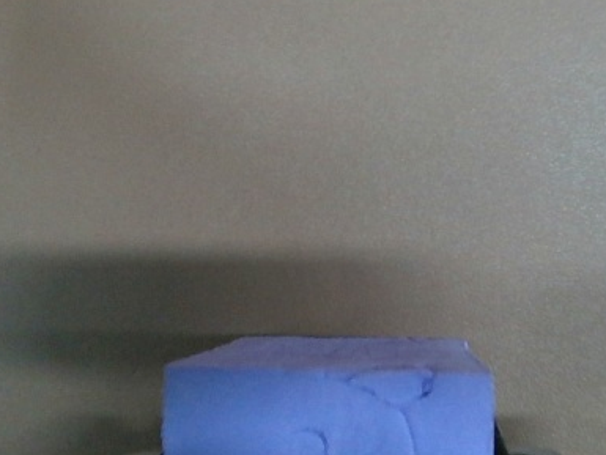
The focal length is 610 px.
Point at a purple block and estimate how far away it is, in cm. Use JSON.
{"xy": [323, 444], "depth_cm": 10.4}
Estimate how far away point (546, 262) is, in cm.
16.6
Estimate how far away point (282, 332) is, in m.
0.173
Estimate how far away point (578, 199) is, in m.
0.166
